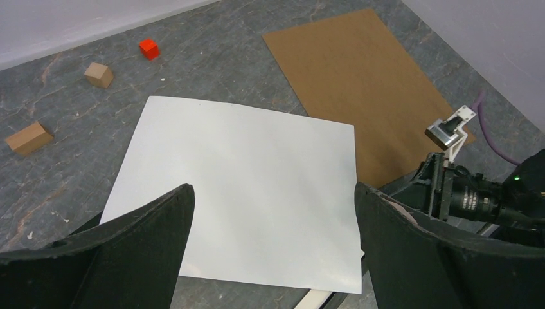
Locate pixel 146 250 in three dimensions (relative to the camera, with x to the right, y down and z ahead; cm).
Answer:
(-4.5, 3.2, 9.4)

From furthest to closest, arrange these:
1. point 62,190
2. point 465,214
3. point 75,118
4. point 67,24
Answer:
point 67,24
point 75,118
point 62,190
point 465,214

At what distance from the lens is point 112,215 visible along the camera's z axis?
418 millimetres

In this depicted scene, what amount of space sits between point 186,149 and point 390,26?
22.24 inches

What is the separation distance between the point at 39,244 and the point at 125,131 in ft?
0.670

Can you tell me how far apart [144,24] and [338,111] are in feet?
1.460

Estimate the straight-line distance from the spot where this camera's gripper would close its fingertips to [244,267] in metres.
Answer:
0.307

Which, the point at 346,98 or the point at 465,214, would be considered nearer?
the point at 465,214

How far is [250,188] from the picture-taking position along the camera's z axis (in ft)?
1.526

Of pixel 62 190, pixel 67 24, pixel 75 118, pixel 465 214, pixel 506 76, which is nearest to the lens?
pixel 465 214

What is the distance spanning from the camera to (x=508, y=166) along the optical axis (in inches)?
21.71

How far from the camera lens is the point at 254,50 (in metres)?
0.590

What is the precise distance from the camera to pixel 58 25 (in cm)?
51.9

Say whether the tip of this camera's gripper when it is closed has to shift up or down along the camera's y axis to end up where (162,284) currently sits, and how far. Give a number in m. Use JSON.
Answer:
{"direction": "down", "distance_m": 0.032}

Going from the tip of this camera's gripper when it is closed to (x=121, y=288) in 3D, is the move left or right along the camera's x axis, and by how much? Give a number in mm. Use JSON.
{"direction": "left", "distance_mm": 43}

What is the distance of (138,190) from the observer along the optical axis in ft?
1.442

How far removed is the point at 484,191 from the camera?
1.151 feet

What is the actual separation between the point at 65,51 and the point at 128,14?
0.142 metres

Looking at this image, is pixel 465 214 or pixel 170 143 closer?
pixel 465 214

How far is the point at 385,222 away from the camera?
4.17 inches

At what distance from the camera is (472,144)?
56.2 centimetres

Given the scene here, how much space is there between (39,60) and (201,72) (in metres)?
0.297

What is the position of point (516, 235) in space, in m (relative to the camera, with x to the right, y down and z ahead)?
(0.383, 0.128, 0.441)

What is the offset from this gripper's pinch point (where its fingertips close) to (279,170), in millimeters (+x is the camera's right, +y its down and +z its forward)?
(6, 8, 334)

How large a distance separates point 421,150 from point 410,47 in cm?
27.4

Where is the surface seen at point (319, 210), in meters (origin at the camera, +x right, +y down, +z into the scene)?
(0.071, 0.090, 0.462)

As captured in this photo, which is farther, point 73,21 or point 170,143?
point 73,21
